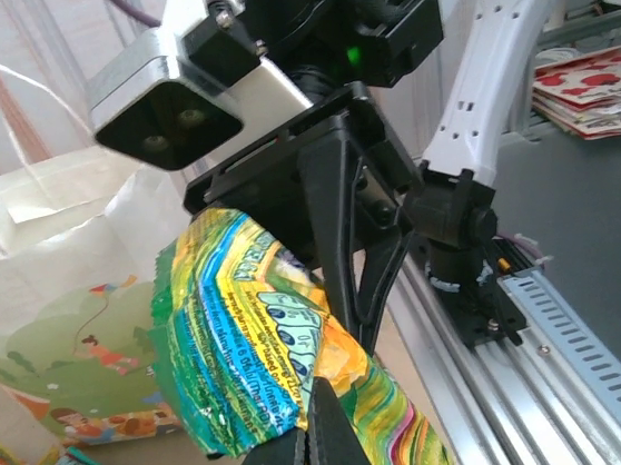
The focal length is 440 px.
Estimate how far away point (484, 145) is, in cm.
40.6
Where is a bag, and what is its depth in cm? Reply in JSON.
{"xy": [56, 245], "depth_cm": 27.9}
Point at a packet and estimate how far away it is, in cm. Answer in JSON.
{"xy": [244, 334], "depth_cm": 8.6}
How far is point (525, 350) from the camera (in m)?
0.431
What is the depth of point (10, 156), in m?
0.659
